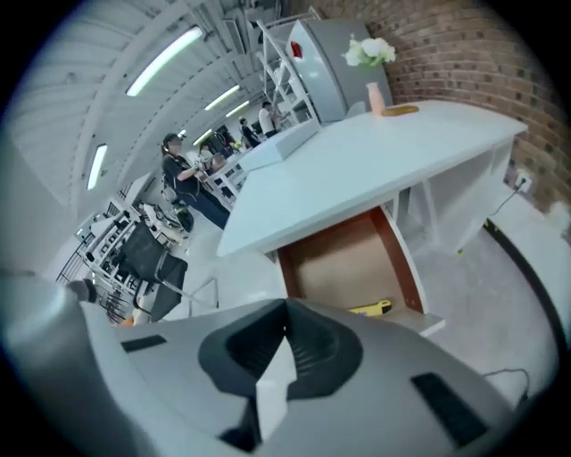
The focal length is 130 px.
[request] Where in the image do you see the open drawer, and how far from the camera (in centimeters)?
[reply] 343,254, 36 cm
[request] In this picture, how far from the camera is point 370,213 (centimeters)? Roughly is fine.
[reply] I'd estimate 36 cm.
[request] How far does the camera sit from point 371,192 (centimeters)? Roughly is fine.
[reply] That's 15 cm.
